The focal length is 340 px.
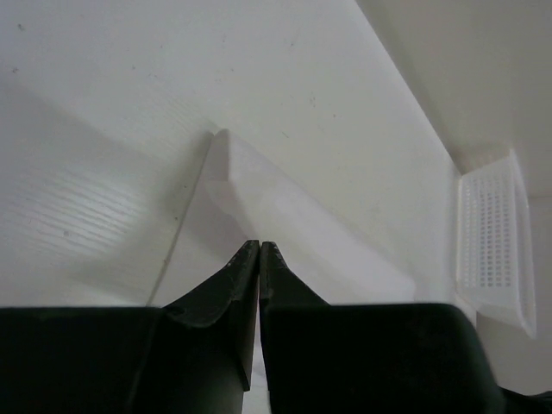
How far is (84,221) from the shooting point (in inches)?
7.38

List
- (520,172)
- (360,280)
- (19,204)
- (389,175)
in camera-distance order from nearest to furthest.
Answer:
(19,204) → (360,280) → (389,175) → (520,172)

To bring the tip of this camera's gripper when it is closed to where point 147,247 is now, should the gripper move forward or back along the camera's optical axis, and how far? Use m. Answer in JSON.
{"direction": "forward", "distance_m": 0.063}

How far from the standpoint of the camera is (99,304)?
189 millimetres

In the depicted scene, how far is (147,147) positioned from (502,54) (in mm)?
573

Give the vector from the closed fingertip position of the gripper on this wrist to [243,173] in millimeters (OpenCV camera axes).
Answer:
(-14, -44, 93)

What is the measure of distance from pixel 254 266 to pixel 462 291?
668mm

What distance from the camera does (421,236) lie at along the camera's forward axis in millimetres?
548

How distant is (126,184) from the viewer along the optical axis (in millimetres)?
206

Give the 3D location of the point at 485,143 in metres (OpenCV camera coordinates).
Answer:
(0.457, -0.145, 0.705)

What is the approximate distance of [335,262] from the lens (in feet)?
1.059

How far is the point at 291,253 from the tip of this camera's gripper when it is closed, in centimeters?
13.7

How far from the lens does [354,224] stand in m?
0.397

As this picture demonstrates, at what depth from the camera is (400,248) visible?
1.595ft

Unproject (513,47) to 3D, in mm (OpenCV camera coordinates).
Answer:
(370, -250, 504)

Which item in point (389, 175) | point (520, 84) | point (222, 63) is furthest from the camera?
point (520, 84)

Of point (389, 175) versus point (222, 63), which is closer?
point (222, 63)

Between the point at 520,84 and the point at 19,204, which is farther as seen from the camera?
the point at 520,84

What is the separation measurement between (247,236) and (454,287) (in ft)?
1.838

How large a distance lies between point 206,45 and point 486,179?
66.8cm

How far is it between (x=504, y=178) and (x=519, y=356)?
39.0 cm

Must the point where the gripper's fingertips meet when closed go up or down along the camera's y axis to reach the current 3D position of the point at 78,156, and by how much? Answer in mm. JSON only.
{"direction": "up", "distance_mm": 48}

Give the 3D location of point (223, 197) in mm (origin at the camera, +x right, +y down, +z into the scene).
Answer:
(-32, -10, 237)

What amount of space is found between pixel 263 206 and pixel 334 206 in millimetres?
136

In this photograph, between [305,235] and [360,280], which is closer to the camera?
[305,235]

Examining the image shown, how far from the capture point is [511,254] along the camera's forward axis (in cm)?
59.9

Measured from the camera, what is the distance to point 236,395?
7.8 cm
